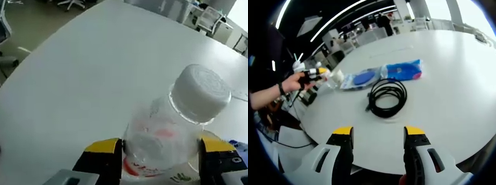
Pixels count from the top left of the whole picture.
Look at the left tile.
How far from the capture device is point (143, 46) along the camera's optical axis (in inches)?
17.14

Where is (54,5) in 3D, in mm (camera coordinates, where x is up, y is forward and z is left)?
(1577, 2203, 1470)

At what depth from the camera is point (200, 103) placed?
0.067 m

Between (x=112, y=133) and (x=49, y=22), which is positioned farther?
(x=49, y=22)

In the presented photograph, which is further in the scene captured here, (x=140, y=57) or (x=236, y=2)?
(x=236, y=2)

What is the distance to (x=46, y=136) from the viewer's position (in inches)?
7.50

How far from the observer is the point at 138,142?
10.0cm

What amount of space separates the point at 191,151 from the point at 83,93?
21.4 cm

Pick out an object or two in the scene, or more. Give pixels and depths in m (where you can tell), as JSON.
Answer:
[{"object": "clear water bottle", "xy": [157, 143]}, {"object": "white table", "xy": [94, 63], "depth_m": 0.324}, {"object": "paper cup", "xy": [186, 175], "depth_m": 0.143}]

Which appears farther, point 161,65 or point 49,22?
point 49,22

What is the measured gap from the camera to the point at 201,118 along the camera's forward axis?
0.236 ft

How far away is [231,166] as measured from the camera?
0.190 feet

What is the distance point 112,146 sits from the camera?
10.3cm

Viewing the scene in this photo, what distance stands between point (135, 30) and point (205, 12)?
2921 millimetres

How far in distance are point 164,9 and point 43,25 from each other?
1.710 meters

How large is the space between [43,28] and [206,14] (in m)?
3.122

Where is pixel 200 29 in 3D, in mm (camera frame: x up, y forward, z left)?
(1431, 2684, -1664)

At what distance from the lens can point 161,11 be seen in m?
0.815
